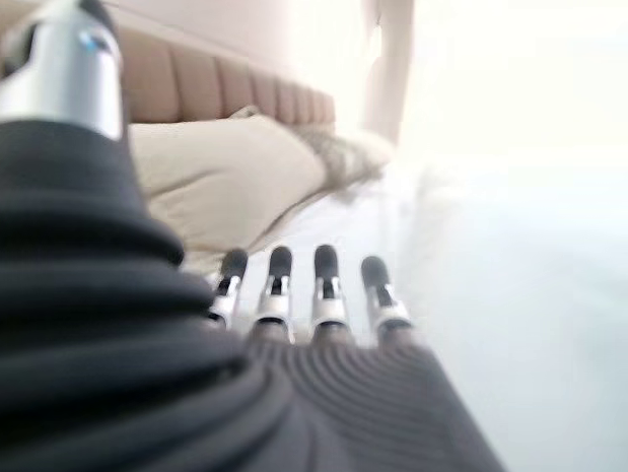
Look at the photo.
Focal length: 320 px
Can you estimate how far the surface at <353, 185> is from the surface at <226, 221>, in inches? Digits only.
21.0
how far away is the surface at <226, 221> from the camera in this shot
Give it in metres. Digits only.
0.501
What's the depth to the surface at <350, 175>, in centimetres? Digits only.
96.4
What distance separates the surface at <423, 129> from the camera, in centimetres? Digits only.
279.3
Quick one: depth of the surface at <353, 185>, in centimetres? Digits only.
94.8
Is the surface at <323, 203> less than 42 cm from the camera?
no
